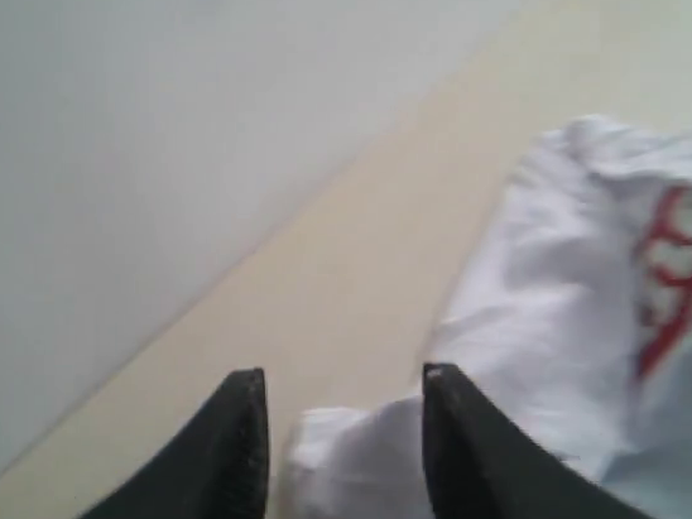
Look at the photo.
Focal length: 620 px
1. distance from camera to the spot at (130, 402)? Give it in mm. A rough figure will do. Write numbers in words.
four hundred fifty-two millimetres
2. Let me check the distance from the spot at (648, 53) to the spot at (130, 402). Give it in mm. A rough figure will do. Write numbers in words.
five hundred sixty millimetres
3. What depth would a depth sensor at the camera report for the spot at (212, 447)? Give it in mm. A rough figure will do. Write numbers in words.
eighty-seven millimetres
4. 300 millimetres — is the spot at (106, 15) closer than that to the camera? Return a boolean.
false
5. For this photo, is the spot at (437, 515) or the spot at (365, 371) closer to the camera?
the spot at (437, 515)
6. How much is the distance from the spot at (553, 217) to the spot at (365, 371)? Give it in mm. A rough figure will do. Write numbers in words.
one hundred ninety-three millimetres
